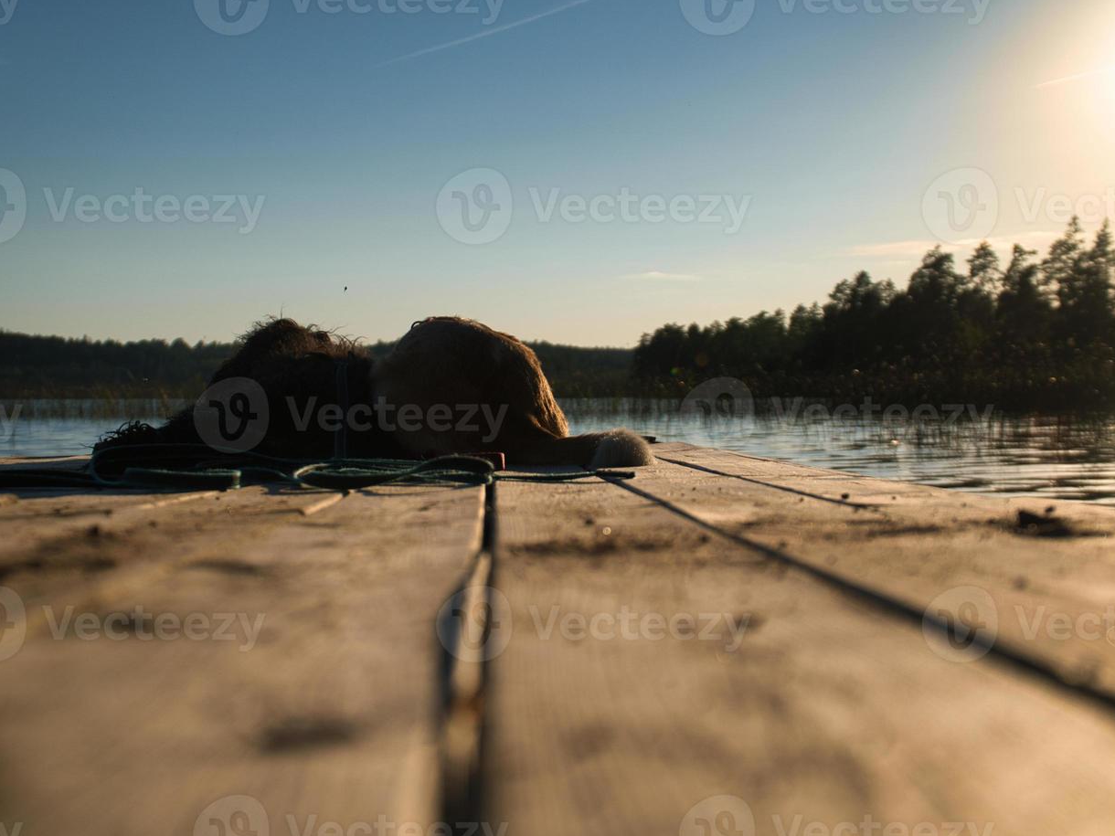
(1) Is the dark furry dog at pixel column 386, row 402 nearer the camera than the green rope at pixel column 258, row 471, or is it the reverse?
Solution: The green rope is closer.
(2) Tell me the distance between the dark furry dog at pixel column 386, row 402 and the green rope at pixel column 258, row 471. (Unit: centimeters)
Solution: Somewhere around 28.0 centimeters.
